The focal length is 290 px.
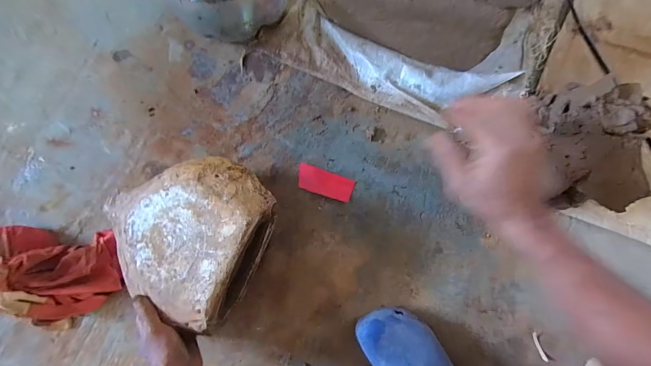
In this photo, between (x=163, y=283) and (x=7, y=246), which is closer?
(x=163, y=283)

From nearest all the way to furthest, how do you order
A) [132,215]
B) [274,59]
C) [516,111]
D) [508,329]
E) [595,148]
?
[516,111]
[595,148]
[132,215]
[508,329]
[274,59]

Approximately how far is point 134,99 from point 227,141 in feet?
0.674

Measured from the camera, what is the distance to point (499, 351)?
0.493m

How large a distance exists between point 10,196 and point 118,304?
30.0 centimetres

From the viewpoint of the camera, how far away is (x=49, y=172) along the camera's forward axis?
0.566 m

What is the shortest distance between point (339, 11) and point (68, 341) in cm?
79.4

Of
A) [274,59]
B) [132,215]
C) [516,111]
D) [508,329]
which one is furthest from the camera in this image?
[274,59]

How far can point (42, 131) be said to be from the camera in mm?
568

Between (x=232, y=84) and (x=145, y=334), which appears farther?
(x=232, y=84)

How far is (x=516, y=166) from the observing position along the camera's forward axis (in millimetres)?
304

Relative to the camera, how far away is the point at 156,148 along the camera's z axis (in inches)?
22.57

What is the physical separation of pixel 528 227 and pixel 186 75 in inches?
25.04

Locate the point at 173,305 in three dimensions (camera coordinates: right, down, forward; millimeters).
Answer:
(-219, 177, 416)

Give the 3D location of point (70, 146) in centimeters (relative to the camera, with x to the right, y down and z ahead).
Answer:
(-50.5, -7.3, 57.1)

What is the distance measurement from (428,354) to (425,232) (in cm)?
19.6

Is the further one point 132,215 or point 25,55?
point 25,55

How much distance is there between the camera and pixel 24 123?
0.580 metres

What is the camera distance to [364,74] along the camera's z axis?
569mm

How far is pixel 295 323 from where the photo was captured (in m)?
0.517

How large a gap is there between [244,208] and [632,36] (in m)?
0.787

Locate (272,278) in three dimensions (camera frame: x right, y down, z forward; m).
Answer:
(-0.096, 0.174, 0.527)

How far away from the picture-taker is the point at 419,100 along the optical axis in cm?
55.3
